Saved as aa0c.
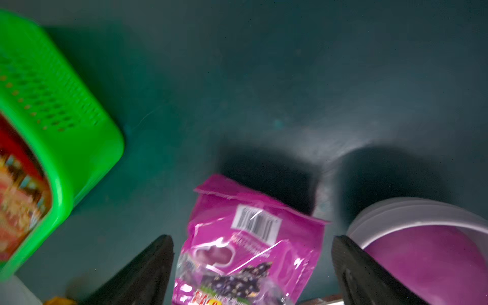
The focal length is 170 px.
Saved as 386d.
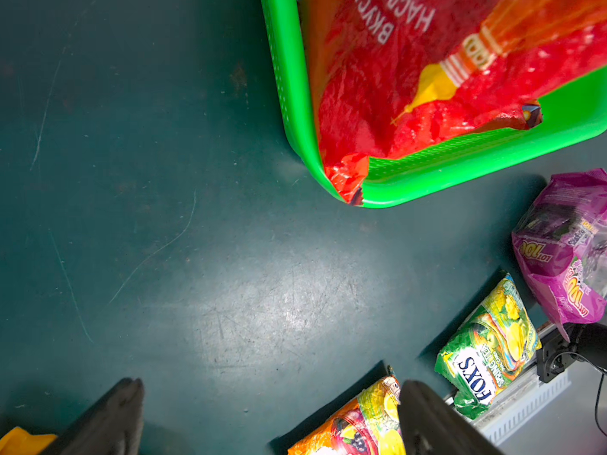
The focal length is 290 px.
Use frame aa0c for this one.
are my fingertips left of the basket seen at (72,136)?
No.
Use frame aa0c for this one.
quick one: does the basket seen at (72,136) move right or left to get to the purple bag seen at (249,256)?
right
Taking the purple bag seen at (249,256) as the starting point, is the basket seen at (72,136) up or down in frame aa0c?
up
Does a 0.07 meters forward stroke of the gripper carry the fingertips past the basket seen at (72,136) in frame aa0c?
No.
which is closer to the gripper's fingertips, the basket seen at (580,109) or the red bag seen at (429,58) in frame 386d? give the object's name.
red bag
